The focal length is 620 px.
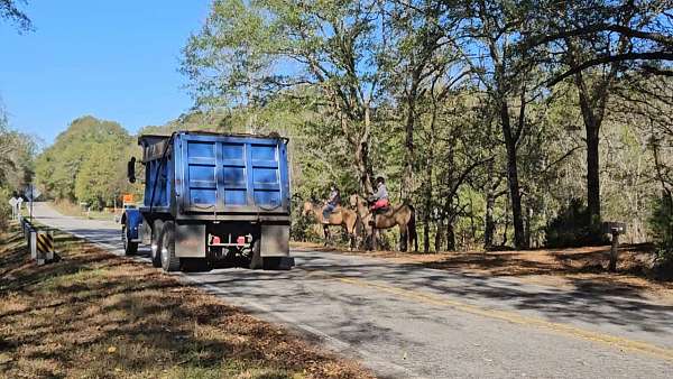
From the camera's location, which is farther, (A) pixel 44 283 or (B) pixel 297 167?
(B) pixel 297 167

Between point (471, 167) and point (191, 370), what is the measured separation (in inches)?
977

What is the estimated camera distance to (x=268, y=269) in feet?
48.3

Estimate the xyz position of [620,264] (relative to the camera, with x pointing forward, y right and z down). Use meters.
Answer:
(15.89, 7.23, 1.90)

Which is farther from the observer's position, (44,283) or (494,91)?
(494,91)

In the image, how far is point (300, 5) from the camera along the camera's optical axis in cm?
2411

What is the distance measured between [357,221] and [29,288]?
634 inches

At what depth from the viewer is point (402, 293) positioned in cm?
1097

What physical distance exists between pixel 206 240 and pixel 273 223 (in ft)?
4.95

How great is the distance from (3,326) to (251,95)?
60.4ft

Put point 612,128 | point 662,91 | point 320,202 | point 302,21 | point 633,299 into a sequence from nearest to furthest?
point 633,299
point 662,91
point 302,21
point 320,202
point 612,128

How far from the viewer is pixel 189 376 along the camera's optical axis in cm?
567

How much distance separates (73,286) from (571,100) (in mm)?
20371

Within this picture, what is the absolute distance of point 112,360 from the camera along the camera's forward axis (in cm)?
638

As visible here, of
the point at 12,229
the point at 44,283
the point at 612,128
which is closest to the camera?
the point at 44,283

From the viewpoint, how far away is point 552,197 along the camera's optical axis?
3622 cm

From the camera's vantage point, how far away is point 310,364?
6211 mm

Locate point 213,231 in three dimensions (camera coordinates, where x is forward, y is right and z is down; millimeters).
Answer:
(14031, -2759, 945)

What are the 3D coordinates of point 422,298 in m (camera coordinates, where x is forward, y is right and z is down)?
(10.38, 1.43, 1.82)

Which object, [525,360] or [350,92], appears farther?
[350,92]

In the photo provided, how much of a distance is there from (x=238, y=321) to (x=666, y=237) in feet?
35.4

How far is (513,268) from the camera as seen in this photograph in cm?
1602

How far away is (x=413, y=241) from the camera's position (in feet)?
87.8
